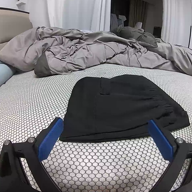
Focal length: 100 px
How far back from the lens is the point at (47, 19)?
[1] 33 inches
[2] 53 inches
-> [2]
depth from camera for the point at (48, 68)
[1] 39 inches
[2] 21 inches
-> [2]
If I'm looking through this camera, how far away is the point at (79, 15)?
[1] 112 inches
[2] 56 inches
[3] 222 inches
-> [2]
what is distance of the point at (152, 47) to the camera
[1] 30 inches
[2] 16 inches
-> [1]
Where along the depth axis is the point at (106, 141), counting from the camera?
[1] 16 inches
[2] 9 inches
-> [2]
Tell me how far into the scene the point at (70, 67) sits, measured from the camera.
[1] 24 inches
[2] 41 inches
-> [1]
